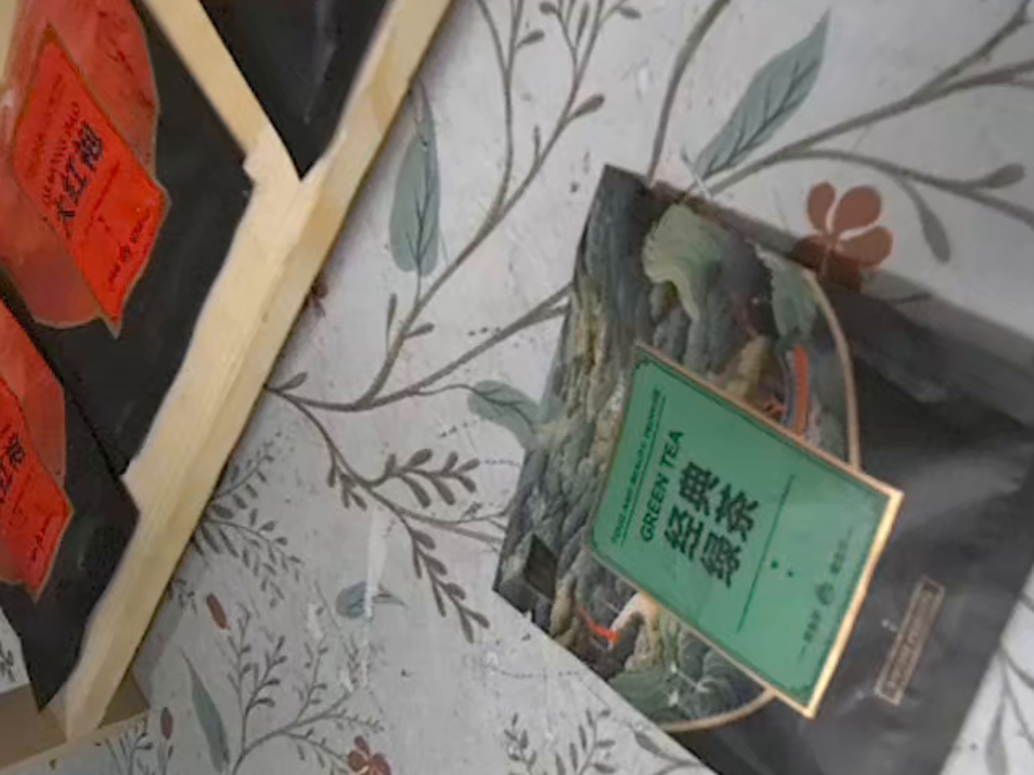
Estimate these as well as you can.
Planning a pinch grasp on the green label at 737,523: how wide is it? In cm, please.

4.8 cm

Please tell me the depth of the green label at 737,523 as seen from the camera. In cm, please.

17.1 cm

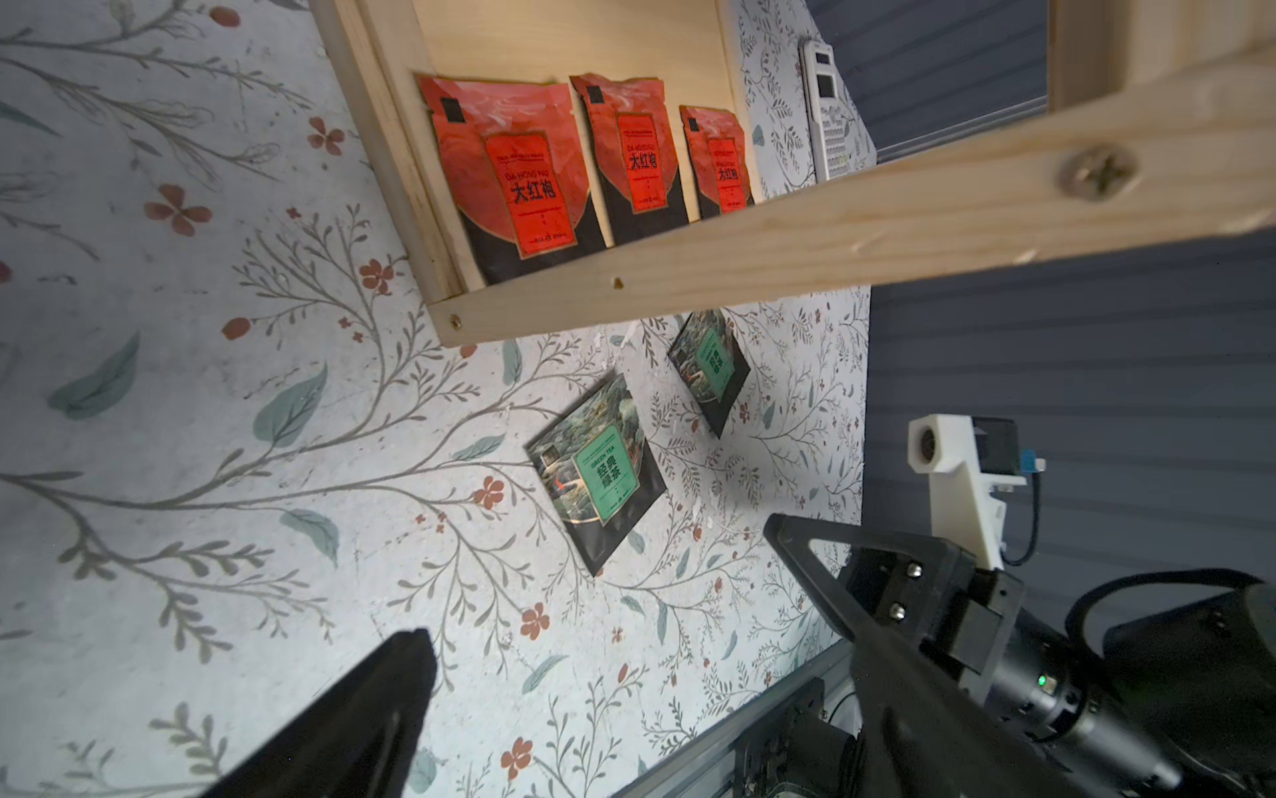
Please tell me the depth of the green label at 600,461 as seen from the camera. In cm, please.

26.9 cm

